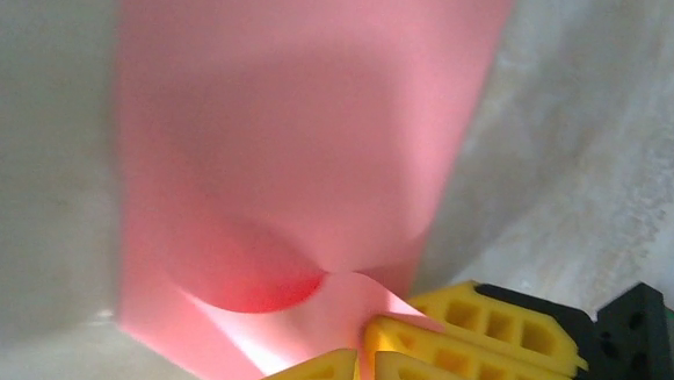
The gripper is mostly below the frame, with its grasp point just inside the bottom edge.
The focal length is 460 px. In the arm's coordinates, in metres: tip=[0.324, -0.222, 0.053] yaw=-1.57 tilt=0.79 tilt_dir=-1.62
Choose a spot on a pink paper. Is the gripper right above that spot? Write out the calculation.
Pink paper: pixel (303, 63)
Where the gripper would land: (262, 289)
Error right in the picture ≈ 0.016 m
Error up in the picture ≈ 0.054 m
Picture right, in the arm's axes = (cos(yaw), sin(yaw)) = (cos(-1.57), sin(-1.57)) = (0.001, -1.000)
Picture up, in the arm's axes = (-sin(yaw), cos(yaw)) = (1.000, 0.001)
Move = error right × picture right + error up × picture up = 0.016 × (0.001, -1.000) + 0.054 × (1.000, 0.001) = (0.054, -0.016) m
Target = tip + move = (0.324, -0.222) + (0.054, -0.016) = (0.378, -0.238) m
Distance to move = √(0.054² + (-0.016)²) = 0.056 m
Lined up (within 0.02 m)? 0.056 ≥ 0.02, so no
